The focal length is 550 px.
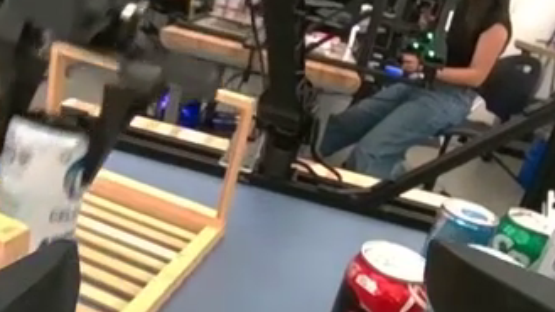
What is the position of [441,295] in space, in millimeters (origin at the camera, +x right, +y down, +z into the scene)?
(30, 26, 106)

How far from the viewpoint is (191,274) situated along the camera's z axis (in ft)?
1.82

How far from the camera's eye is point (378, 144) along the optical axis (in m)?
2.22

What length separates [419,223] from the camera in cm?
80.6

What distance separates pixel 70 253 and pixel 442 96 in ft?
7.11

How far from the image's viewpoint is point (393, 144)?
86.98 inches

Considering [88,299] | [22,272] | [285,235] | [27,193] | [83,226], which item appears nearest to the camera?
[22,272]

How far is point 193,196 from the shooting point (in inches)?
28.08

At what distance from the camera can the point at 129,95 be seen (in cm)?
34.0

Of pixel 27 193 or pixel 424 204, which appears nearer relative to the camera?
pixel 27 193

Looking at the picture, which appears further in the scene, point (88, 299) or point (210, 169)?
point (210, 169)

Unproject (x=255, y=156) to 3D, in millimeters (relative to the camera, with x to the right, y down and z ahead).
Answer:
(-35, 0, 824)

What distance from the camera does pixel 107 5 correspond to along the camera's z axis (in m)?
0.29

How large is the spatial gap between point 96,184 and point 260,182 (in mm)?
248

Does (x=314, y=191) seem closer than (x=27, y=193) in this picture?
No

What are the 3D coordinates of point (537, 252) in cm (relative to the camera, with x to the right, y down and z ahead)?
(23.8, 9.0, 53.9)

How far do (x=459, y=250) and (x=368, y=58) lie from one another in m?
1.74

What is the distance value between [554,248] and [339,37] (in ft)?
4.68

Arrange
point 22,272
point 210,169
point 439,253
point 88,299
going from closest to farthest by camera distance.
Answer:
point 22,272
point 439,253
point 88,299
point 210,169

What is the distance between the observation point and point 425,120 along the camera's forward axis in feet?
7.11

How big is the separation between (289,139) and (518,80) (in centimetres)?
201.0

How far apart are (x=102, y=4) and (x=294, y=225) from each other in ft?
1.58

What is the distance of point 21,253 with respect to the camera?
0.24 meters
